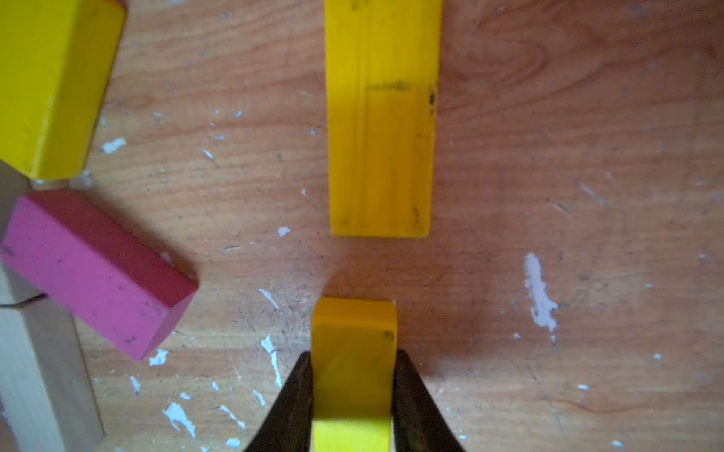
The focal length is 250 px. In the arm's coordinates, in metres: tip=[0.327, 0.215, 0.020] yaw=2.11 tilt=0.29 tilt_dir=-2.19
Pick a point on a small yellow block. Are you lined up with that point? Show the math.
Small yellow block: at (380, 35)
Spot straight below the gripper: (356, 364)
Offset right in the image ~ 0.007 m
Offset up in the image ~ 0.099 m
Image right, in the arm's axes = (cos(yaw), sin(yaw)) = (cos(2.11), sin(2.11)) = (-0.513, 0.858)
Image up, in the arm's axes = (-sin(yaw), cos(yaw)) = (-0.858, -0.513)
Move = offset right * image right + offset up * image up = 0.007 * (-0.513, 0.858) + 0.099 * (-0.858, -0.513) = (-0.089, -0.045) m
Target = tip + move = (0.327, 0.215) + (-0.089, -0.045) = (0.238, 0.170) m
Distance to move = sqrt((-0.089)**2 + (-0.045)**2) = 0.100 m
Lined up (within 0.02 m)? 0.100 >= 0.02, so no
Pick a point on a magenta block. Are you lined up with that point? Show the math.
Magenta block: at (66, 247)
Spot straight below the gripper: (356, 364)
Offset right in the image ~ -0.100 m
Offset up in the image ~ 0.041 m
Image right, in the arm's axes = (cos(yaw), sin(yaw)) = (cos(2.11), sin(2.11)) = (-0.513, 0.858)
Image up, in the arm's axes = (-sin(yaw), cos(yaw)) = (-0.858, -0.513)
Move = offset right * image right + offset up * image up = -0.100 * (-0.513, 0.858) + 0.041 * (-0.858, -0.513) = (0.016, -0.107) m
Target = tip + move = (0.327, 0.215) + (0.016, -0.107) = (0.343, 0.108) m
Distance to move = sqrt(0.016**2 + (-0.107)**2) = 0.108 m
Lined up (within 0.02 m)? 0.108 >= 0.02, so no
